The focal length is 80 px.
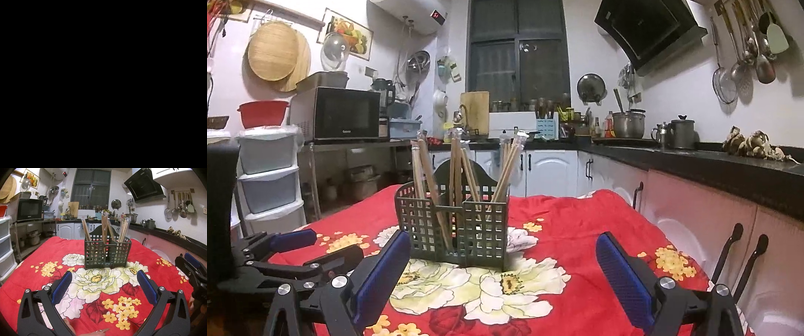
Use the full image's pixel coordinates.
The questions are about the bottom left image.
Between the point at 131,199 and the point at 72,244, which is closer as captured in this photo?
the point at 72,244

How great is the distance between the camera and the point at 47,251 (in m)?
0.372

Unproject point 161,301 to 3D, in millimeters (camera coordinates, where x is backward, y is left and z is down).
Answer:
(-44, -50, 45)

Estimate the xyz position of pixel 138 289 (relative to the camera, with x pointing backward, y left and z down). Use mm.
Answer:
(-201, -104, 117)

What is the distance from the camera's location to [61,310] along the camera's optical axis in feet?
0.386

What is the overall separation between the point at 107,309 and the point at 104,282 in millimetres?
93

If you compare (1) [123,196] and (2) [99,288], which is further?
(1) [123,196]

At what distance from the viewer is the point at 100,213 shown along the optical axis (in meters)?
2.099

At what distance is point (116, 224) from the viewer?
1431mm

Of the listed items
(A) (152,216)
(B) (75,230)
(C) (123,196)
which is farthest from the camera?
(C) (123,196)

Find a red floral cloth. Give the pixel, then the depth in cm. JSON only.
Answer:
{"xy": [38, 261], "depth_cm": 27.3}

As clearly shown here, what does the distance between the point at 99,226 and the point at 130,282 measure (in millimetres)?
240

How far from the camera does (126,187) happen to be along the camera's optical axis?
1867mm

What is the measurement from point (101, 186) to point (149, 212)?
1.714 m

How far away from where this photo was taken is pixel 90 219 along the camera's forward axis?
193.1 centimetres

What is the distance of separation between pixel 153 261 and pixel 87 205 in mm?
2273

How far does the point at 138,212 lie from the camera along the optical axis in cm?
153.8

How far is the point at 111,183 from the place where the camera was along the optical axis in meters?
1.816
